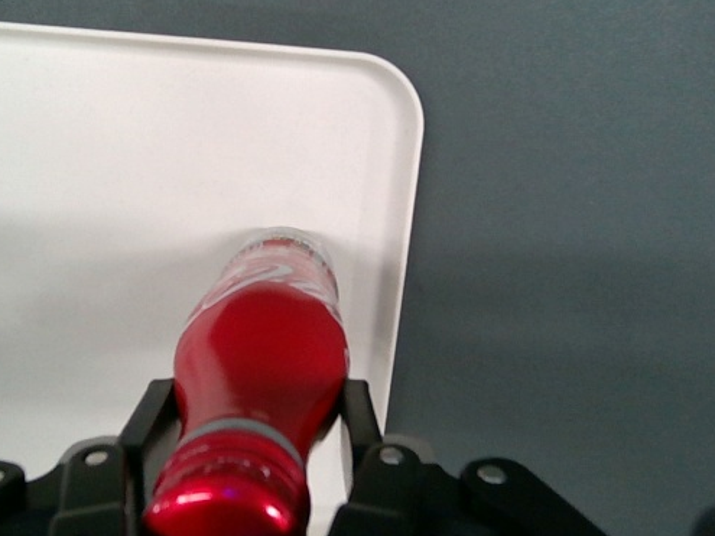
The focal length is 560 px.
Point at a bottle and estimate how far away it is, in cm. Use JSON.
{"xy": [262, 347], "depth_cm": 14.6}
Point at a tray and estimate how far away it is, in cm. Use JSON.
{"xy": [38, 191], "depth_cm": 28.6}
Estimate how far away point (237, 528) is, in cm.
9.2
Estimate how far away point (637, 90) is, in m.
0.280
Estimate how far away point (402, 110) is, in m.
0.277
